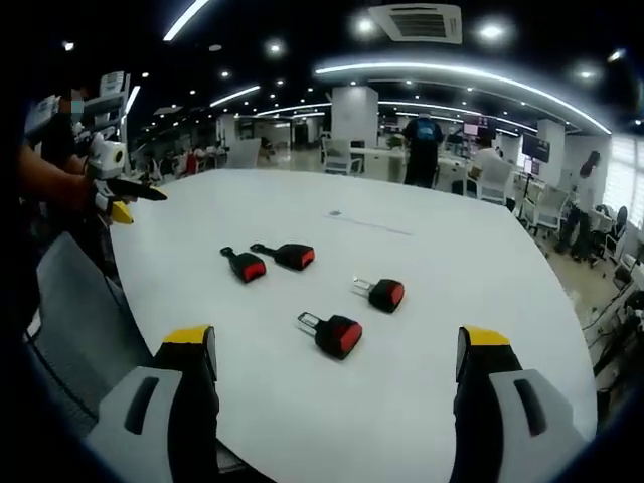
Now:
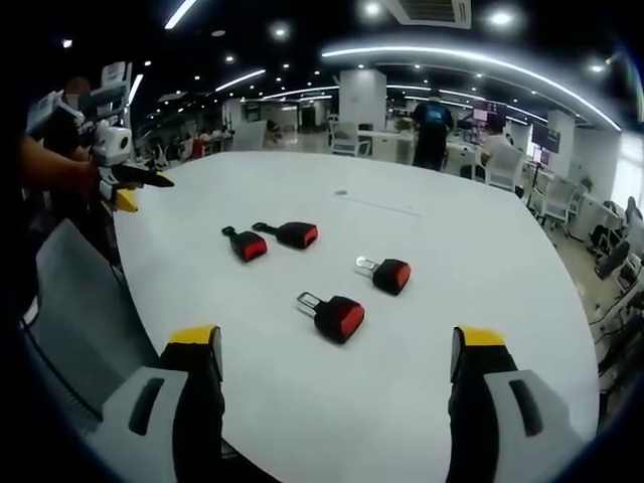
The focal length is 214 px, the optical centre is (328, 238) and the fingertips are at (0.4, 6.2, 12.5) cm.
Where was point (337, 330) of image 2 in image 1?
[337, 347]
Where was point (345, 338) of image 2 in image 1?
[344, 355]
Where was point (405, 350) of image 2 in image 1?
[401, 365]
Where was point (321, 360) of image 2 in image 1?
[320, 377]
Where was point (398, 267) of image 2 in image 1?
[393, 286]
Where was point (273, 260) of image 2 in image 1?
[271, 281]
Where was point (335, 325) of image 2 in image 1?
[334, 342]
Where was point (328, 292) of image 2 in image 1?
[327, 311]
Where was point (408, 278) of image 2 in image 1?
[402, 296]
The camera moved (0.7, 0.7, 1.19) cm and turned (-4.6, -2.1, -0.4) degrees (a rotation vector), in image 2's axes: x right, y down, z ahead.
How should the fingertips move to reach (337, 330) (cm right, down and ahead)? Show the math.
Match in image 1: (337, 347)
Lens distortion: small
Corrected for the turn = (337, 347) rotated by (4.6, 2.1, 0.4) degrees = (344, 326)
Parallax in x = 344 - 337 = 7 px, too small to triangulate
Depth ≈ 22.6 cm
Right of the camera ≈ 1.1 cm
Down from the camera ≈ 10.5 cm
Offset = (right, down, depth) - fingertips = (1.1, 10.5, 22.6) - (0.4, 6.2, 12.5) = (0.7, 4.3, 10.1) cm
Between the fingers? no
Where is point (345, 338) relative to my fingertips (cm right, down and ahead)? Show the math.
Match in image 1: (344, 355)
Lens distortion: too large to triangulate
Depth ≈ 22.7 cm
Right of the camera ≈ 2.0 cm
Down from the camera ≈ 11.6 cm
Offset = (right, down, depth) - fingertips = (2.0, 11.6, 22.7) - (0.4, 6.2, 12.5) = (1.6, 5.4, 10.2) cm
Between the fingers? no
